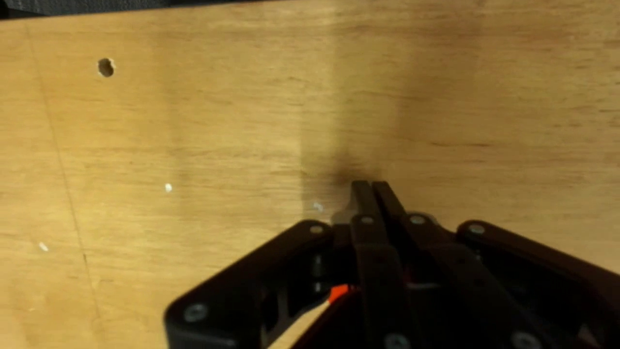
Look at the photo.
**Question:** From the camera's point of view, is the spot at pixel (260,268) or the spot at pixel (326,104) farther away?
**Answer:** spot at pixel (326,104)

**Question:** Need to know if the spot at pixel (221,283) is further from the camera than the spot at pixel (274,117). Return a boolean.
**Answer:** False

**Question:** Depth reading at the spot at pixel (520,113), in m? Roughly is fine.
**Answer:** 0.16

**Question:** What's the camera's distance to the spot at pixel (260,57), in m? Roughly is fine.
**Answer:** 0.17

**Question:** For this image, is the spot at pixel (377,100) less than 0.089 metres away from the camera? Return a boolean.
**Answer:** False

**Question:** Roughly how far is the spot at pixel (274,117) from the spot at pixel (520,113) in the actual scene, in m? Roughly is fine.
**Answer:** 0.11

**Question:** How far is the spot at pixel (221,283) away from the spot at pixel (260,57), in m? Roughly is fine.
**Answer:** 0.11

